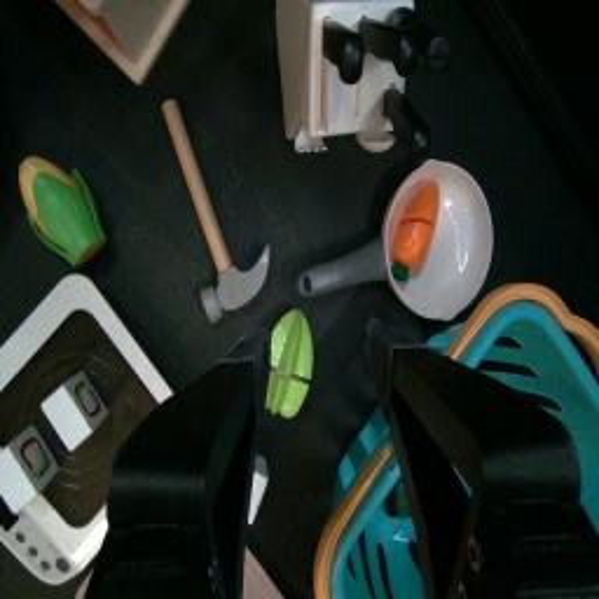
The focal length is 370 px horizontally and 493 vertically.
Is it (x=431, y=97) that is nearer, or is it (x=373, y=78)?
(x=373, y=78)

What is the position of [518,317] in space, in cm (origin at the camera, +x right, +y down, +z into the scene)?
(16.2, 1.0, 27.0)

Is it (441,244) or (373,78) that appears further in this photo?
(441,244)

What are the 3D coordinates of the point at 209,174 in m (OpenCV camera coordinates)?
(-0.084, -0.088, 0.344)

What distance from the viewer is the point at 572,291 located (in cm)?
41.5

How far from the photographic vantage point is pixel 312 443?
384mm

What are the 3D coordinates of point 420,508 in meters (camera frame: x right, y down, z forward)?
(0.034, 0.045, 0.104)

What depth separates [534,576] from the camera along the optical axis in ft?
0.205

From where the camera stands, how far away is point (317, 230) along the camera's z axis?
0.367 meters

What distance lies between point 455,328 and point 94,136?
35.7cm

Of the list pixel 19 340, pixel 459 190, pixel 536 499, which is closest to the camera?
pixel 536 499

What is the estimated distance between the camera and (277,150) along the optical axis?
35.3 centimetres

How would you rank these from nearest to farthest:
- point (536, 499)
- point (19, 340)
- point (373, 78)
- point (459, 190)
point (536, 499), point (373, 78), point (19, 340), point (459, 190)

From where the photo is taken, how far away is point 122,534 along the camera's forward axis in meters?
0.070

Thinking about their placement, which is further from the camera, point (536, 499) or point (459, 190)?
point (459, 190)

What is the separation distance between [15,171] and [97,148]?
0.228 ft

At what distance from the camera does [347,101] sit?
0.772 ft

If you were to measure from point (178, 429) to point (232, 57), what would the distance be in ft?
1.060

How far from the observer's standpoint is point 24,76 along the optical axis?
0.312 metres

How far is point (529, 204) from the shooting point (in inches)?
15.74

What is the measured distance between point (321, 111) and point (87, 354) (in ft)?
0.802

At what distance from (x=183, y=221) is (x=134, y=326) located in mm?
87

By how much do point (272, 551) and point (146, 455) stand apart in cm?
36.0
